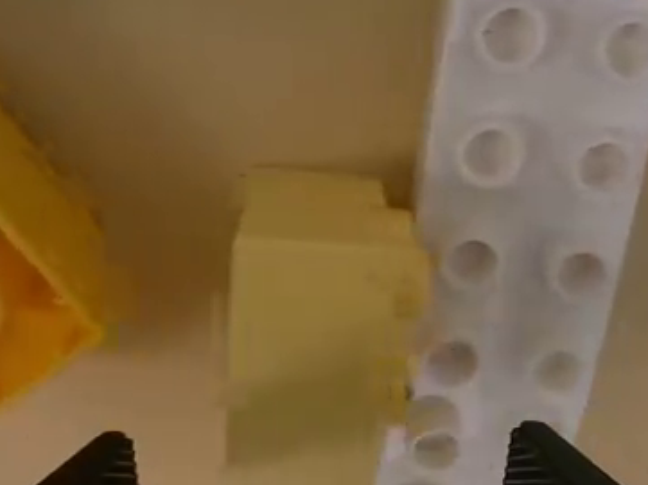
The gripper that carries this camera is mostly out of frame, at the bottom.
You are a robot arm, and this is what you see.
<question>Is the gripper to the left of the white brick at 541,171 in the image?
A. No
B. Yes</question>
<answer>B. Yes</answer>
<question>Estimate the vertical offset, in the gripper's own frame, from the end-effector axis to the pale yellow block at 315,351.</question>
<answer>1.7 cm up</answer>
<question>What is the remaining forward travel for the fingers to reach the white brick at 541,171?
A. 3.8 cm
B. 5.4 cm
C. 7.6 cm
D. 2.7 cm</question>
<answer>D. 2.7 cm</answer>
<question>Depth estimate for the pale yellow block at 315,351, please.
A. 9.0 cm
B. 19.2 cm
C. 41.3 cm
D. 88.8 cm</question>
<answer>A. 9.0 cm</answer>
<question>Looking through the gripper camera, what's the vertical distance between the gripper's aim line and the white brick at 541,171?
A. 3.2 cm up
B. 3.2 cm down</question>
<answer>A. 3.2 cm up</answer>
